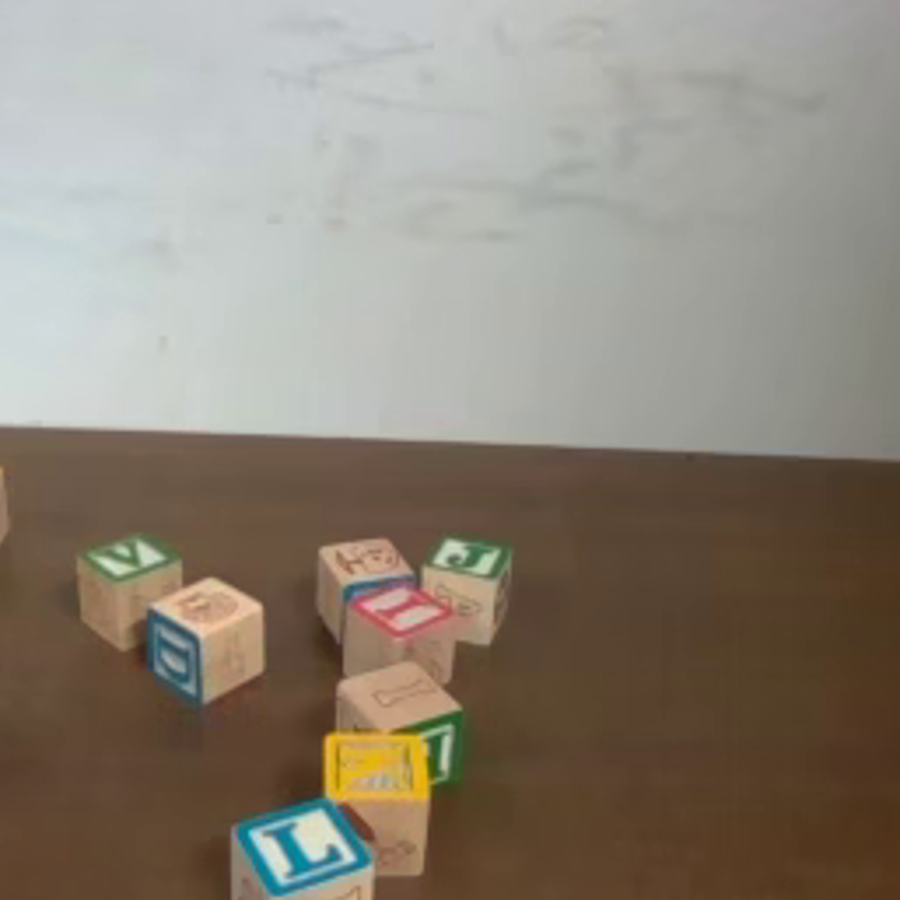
To crop the blue-faced cube at pixel (204, 621) out of the photo while keeping the stray cube at pixel (302, 884), which edge should you trim from: top or bottom? Answer: Top.
After turning this image 90 degrees to the right, is the stray cube at pixel (302, 884) in the bottom or top half? Answer: Top.
